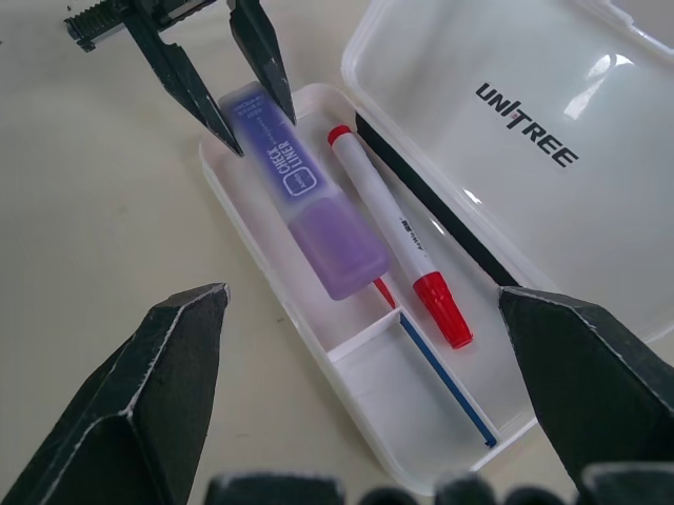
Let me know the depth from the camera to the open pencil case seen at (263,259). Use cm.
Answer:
Around 19.7 cm.
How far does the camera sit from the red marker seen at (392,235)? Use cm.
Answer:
Around 19.9 cm.
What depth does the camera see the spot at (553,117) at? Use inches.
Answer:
Around 6.6 in.
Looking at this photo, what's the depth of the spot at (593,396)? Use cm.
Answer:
Around 6.9 cm.
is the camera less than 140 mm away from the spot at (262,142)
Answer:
No.
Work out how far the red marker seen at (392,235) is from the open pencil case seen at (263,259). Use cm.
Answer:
Around 6.2 cm.
